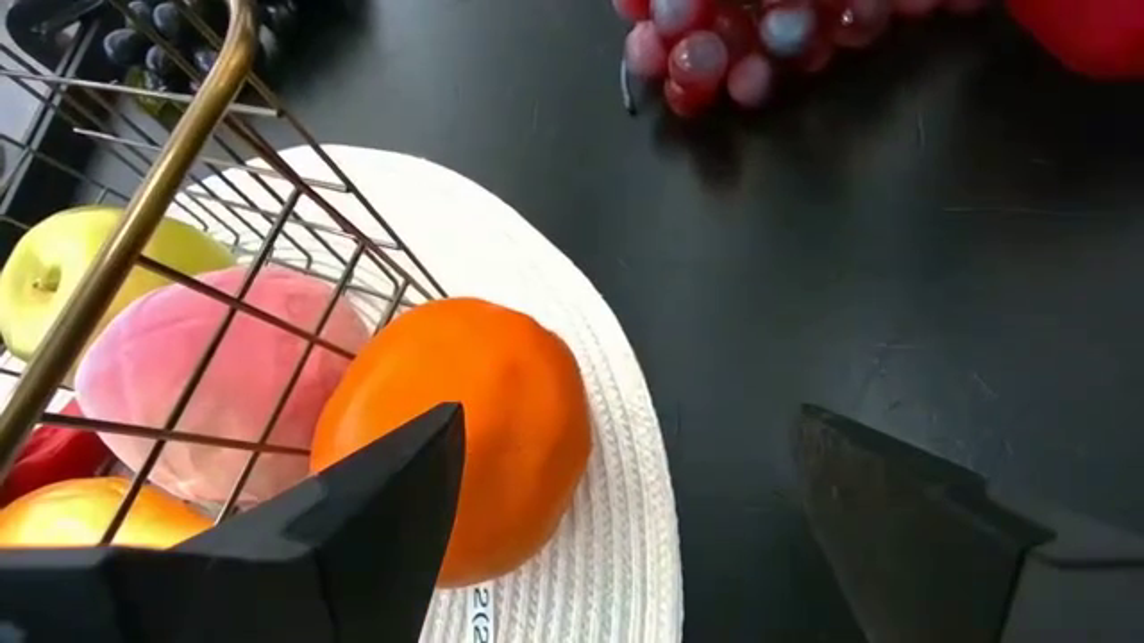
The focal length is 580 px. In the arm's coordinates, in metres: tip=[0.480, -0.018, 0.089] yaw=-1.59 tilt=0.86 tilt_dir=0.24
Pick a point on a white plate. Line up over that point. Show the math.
White plate: at (608, 445)
Where the gripper would land: (683, 496)
Error right in the image ≈ -0.021 m
Error up in the image ≈ 0.017 m
Image right, in the arm's axes = (cos(yaw), sin(yaw)) = (cos(-1.59), sin(-1.59)) = (-0.019, -1.000)
Image up, in the arm's axes = (-sin(yaw), cos(yaw)) = (1.000, -0.019)
Move = error right × image right + error up × image up = -0.021 × (-0.019, -1.000) + 0.017 × (1.000, -0.019) = (0.017, 0.021) m
Goal = tip + move = (0.480, -0.018) + (0.017, 0.021) = (0.497, 0.003) m
Distance to move = √(0.017² + 0.021²) = 0.027 m
Lined up before the move (within 0.02 m)? 0.027 ≥ 0.02, so no
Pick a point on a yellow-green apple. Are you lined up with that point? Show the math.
Yellow-green apple: at (65, 268)
Where the gripper would land: (683, 496)
Error right in the image ≈ -0.194 m
Error up in the image ≈ 0.074 m
Image right, in the arm's axes = (cos(yaw), sin(yaw)) = (cos(-1.59), sin(-1.59)) = (-0.019, -1.000)
Image up, in the arm's axes = (-sin(yaw), cos(yaw)) = (1.000, -0.019)
Move = error right × image right + error up × image up = -0.194 × (-0.019, -1.000) + 0.074 × (1.000, -0.019) = (0.078, 0.193) m
Goal = tip + move = (0.480, -0.018) + (0.078, 0.193) = (0.558, 0.175) m
Distance to move = √(0.078² + 0.193²) = 0.208 m
Lined up (within 0.02 m)? 0.208 ≥ 0.02, so no
